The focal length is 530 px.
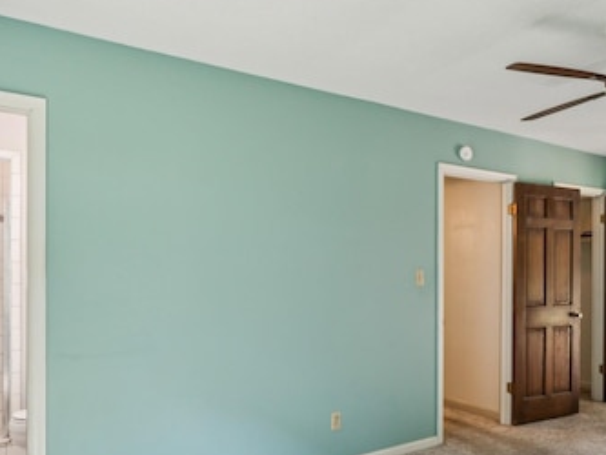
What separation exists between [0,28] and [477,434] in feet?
13.2

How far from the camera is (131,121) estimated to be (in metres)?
3.07

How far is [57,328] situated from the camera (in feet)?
9.16

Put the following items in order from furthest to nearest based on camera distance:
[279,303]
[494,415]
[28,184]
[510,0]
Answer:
[494,415], [279,303], [28,184], [510,0]

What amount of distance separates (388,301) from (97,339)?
6.12ft

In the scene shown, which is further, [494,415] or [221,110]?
[494,415]

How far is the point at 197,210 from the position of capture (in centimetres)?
317

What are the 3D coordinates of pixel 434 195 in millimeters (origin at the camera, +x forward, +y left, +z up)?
(4008, -1018, 239)

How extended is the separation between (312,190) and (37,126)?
149 centimetres

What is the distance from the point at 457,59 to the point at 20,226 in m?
3.54

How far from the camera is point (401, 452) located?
3666mm

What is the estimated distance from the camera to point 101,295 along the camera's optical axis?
289 centimetres

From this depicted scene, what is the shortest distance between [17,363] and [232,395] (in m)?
2.33

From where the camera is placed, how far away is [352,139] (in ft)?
12.2

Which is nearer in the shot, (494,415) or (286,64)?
(286,64)

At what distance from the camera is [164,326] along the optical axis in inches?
119

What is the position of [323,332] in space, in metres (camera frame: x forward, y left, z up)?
(3.47, -0.15, -0.70)

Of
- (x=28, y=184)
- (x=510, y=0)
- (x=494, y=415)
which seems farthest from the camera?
(x=494, y=415)

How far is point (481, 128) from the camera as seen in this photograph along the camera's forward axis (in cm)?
432

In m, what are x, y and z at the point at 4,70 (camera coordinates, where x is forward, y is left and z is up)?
(2.84, 1.35, 0.71)

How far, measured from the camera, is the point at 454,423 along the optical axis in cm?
439

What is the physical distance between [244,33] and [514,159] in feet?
8.77
